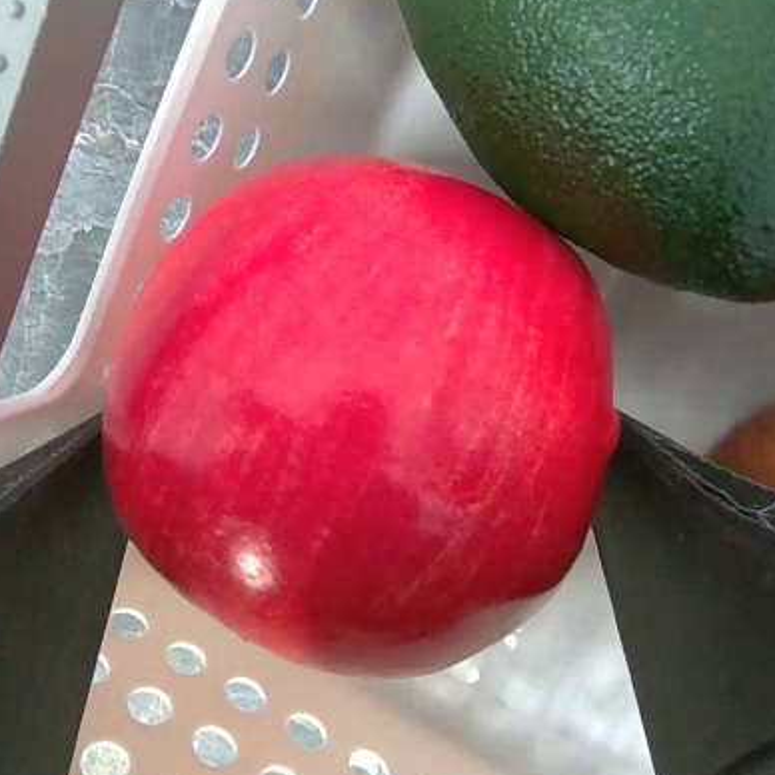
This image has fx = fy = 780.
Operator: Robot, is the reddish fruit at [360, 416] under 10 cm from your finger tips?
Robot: yep
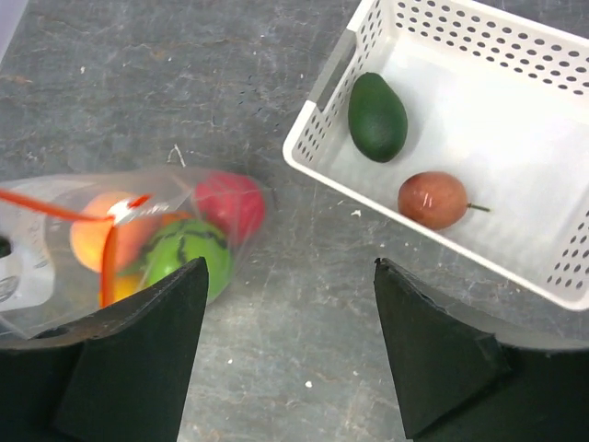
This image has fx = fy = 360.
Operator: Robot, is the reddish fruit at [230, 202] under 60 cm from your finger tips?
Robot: yep
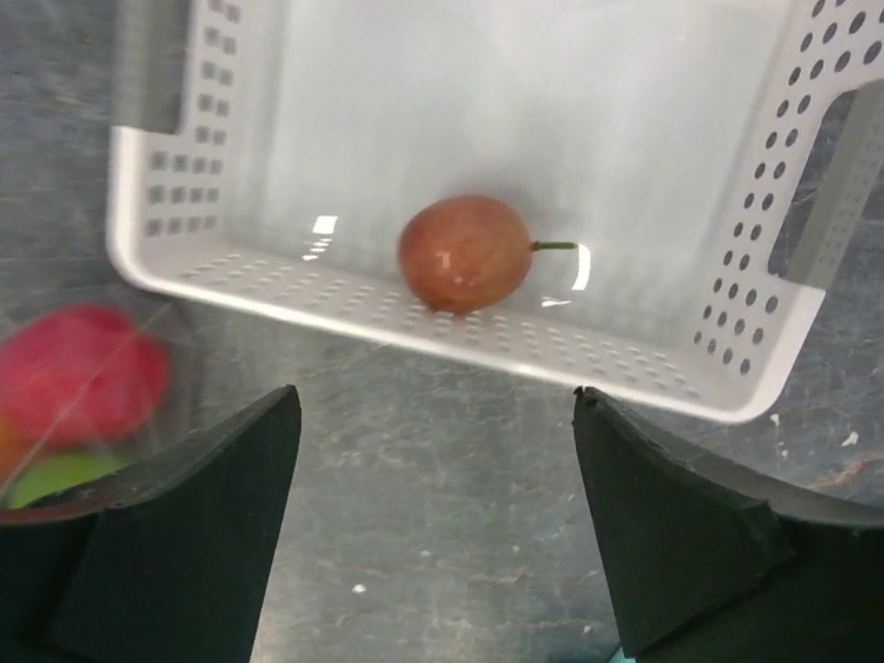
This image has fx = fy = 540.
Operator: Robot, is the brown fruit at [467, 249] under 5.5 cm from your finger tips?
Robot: nope
